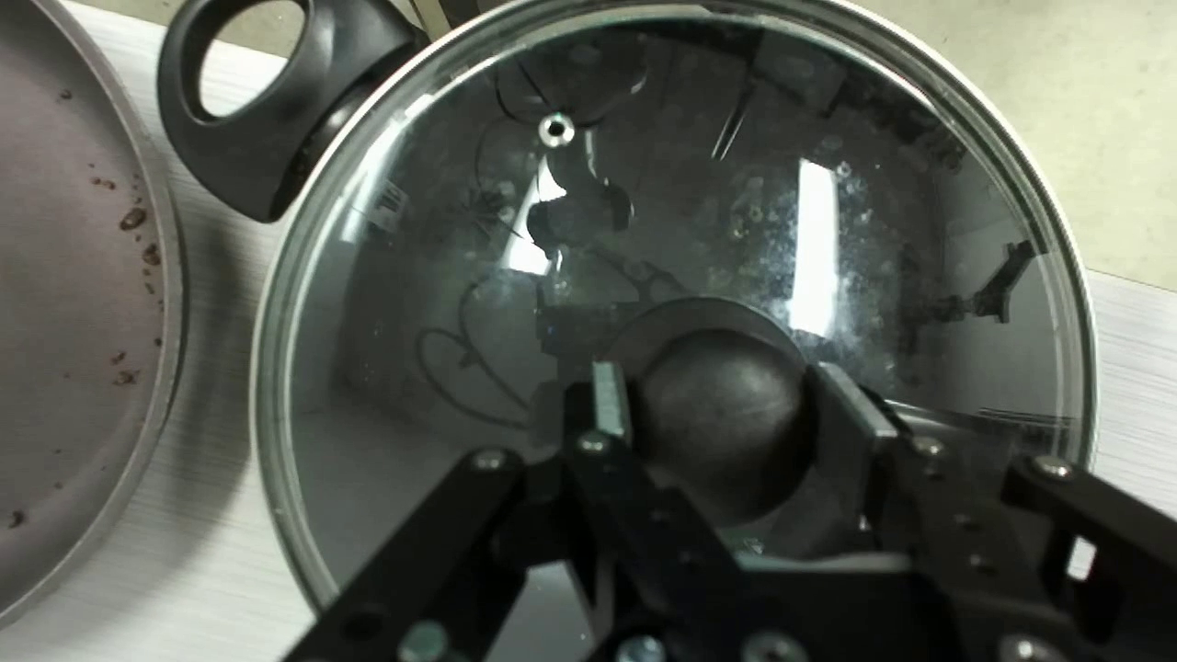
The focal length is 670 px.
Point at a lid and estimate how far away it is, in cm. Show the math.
Position in the image: (622, 157)
Opposite edges: (259, 332), (1048, 192)
Size in pixels = sqrt((1048 - 259)^2 + (332 - 192)^2) = 801 px
True size ≈ 25.0 cm
Depth = focal length * true size / size in pixels = 670 * 25.0 / 801 = 20.9 cm
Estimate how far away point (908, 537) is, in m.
0.097
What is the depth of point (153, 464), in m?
0.319
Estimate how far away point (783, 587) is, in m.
0.093
